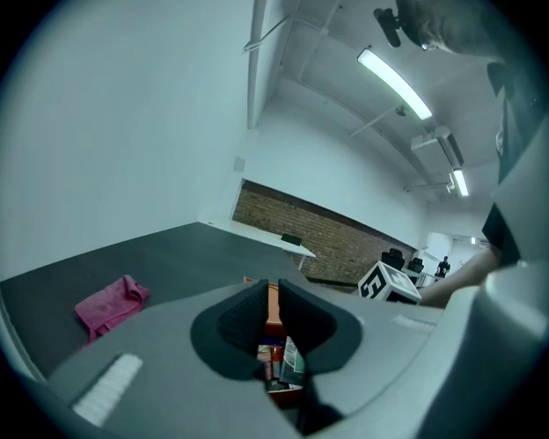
Measured from the camera, the closer of the point at (214, 255) and the point at (341, 149) is the point at (214, 255).
The camera sees the point at (257, 230) at a depth of 5.4 feet.
The distance from the camera to the point at (164, 259) is 1.2 feet.
The estimated depth of the point at (373, 196) from the camera is 7.3 feet.
Relative to the camera, the point at (263, 184) sits at a depth of 6.1 feet.
The point at (345, 195) appears at a camera distance of 6.9 feet.
